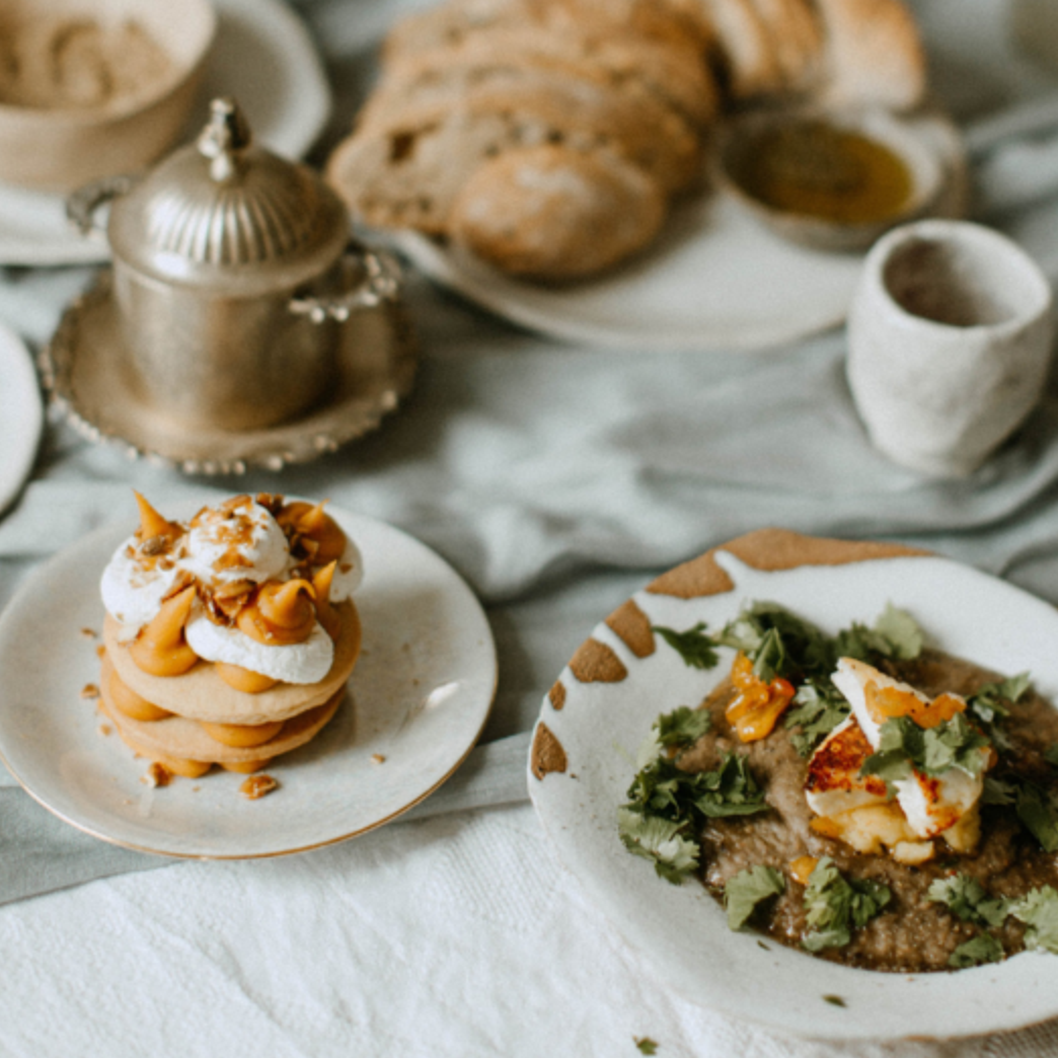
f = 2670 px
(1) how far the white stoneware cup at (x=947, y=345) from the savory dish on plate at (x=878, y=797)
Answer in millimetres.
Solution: Straight line: 189 mm.
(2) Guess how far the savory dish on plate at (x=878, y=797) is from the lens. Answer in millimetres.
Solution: I'd estimate 843 mm.
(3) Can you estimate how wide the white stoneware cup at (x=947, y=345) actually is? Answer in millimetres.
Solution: I'd say 76 mm.
